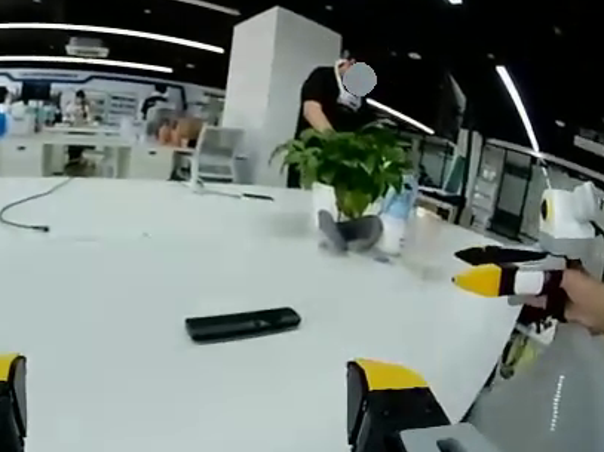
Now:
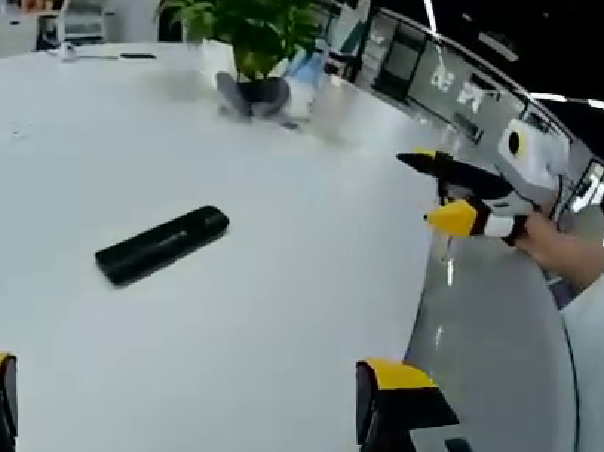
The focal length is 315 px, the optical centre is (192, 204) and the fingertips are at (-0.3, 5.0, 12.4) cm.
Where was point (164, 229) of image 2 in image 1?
[247, 315]
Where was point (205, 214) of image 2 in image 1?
[283, 313]
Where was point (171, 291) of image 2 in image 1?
[242, 361]
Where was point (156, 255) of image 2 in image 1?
[236, 331]
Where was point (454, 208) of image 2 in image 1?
[480, 269]
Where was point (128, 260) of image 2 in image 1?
[212, 329]
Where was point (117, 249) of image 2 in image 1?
[206, 320]
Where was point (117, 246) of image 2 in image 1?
[206, 318]
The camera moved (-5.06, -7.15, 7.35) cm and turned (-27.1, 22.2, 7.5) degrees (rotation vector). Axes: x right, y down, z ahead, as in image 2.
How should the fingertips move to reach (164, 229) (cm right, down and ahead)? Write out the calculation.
In image 1: (247, 315)
Lens distortion: too large to triangulate
Depth by eye ≈ 31.9 cm
Right of the camera = (x − centre x) × depth ÷ focal length = (164 − 192) × 31.9 ÷ 315 = -2.8 cm
Down from the camera = (y − centre y) × depth ÷ focal length = (229 − 204) × 31.9 ÷ 315 = 2.5 cm
Offset = (right, down, depth) − fingertips = (-2.8, 2.5, 31.9) − (-0.3, 5.0, 12.4) = (-2.5, -2.5, 19.5) cm
Between the fingers? no
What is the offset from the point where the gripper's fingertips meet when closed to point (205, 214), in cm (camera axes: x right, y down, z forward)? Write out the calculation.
In image 1: (283, 313)
Lens distortion: too large to triangulate
Depth by eye ≈ 34.9 cm
Right of the camera = (x − centre x) × depth ÷ focal length = (205 − 192) × 34.9 ÷ 315 = 1.4 cm
Down from the camera = (y − centre y) × depth ÷ focal length = (214 − 204) × 34.9 ÷ 315 = 1.1 cm
Offset = (right, down, depth) − fingertips = (1.4, 1.1, 34.9) − (-0.3, 5.0, 12.4) = (1.7, -3.9, 22.5) cm
Between the fingers? no
